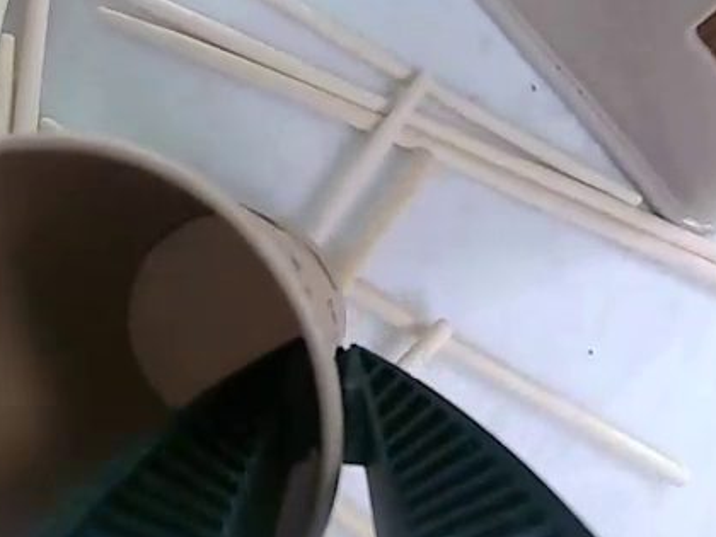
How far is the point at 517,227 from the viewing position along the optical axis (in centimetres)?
21.9

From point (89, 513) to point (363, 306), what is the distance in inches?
4.92

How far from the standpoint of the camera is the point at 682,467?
0.212 meters

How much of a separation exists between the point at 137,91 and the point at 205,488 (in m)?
0.148

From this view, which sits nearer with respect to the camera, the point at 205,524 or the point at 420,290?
the point at 205,524

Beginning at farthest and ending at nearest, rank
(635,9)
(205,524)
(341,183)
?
(341,183), (635,9), (205,524)

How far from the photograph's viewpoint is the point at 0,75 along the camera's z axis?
212mm

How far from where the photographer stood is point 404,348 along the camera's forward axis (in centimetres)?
21.0

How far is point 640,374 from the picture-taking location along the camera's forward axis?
215 millimetres

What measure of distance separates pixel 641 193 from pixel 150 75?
14.4cm

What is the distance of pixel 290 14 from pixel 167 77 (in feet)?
0.132

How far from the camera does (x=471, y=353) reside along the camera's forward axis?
0.211 meters

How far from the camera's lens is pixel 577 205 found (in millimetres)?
222

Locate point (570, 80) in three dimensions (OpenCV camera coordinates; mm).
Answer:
(61, -54, 223)

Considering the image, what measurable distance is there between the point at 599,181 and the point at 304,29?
9.6 cm

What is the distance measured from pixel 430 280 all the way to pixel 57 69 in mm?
120

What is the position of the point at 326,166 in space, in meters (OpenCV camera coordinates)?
(-0.009, -0.029, 0.217)

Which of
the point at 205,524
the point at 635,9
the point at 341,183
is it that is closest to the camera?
the point at 205,524

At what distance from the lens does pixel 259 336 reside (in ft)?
0.643

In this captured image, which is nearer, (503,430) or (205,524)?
(205,524)

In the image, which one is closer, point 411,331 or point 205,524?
point 205,524

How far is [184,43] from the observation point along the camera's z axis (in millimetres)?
220

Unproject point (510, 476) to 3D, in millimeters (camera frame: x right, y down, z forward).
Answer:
(20, 27, 100)
